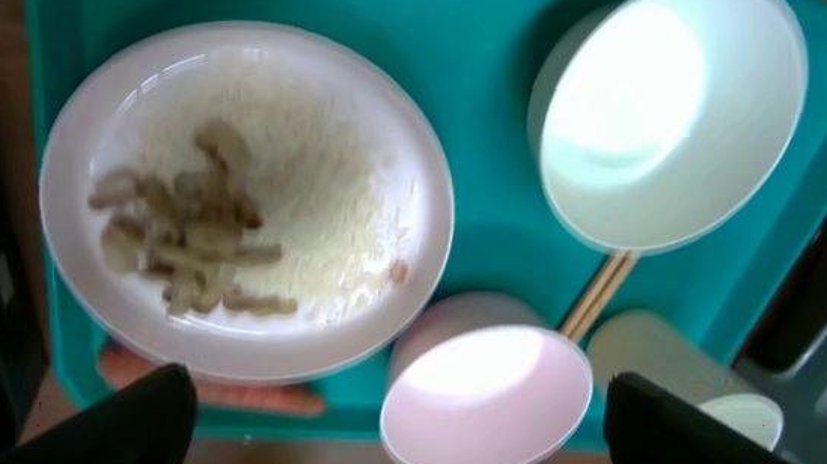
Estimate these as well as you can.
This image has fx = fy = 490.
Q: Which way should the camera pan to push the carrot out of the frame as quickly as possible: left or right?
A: Right.
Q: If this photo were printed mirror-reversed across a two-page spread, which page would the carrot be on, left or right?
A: Right.
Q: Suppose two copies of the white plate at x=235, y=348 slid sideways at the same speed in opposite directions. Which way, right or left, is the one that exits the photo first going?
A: Left.
